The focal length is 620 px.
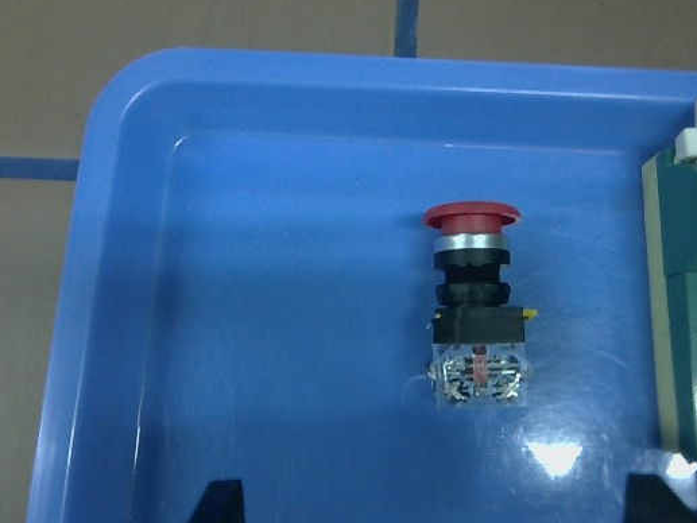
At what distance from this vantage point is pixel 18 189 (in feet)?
0.886

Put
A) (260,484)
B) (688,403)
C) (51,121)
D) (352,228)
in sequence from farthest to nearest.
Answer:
(51,121), (352,228), (260,484), (688,403)

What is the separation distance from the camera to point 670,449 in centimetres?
21.6

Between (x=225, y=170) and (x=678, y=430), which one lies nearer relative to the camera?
(x=678, y=430)

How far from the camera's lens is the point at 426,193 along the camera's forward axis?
25.3cm

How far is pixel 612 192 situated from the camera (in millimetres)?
248

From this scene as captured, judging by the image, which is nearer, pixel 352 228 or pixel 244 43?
pixel 352 228

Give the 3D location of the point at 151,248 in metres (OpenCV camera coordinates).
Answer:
(-0.078, -0.005, 0.252)

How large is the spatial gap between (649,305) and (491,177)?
0.261 feet

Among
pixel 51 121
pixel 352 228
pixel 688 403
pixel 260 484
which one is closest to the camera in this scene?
pixel 688 403

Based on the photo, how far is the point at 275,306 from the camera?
247mm

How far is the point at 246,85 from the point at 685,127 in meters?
0.172

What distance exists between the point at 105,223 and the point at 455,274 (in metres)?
0.126

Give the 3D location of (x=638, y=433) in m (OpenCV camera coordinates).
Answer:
(0.107, 0.064, 0.226)

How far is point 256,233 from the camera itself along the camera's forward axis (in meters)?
0.255

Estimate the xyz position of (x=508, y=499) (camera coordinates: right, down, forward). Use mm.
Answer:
(58, 87, 224)

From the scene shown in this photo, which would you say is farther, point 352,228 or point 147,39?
point 147,39

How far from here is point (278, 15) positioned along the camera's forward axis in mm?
281

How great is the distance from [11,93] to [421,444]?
231 millimetres

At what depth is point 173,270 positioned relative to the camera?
25.4 centimetres

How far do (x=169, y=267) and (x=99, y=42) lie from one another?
112 mm

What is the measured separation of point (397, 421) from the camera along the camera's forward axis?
233 mm
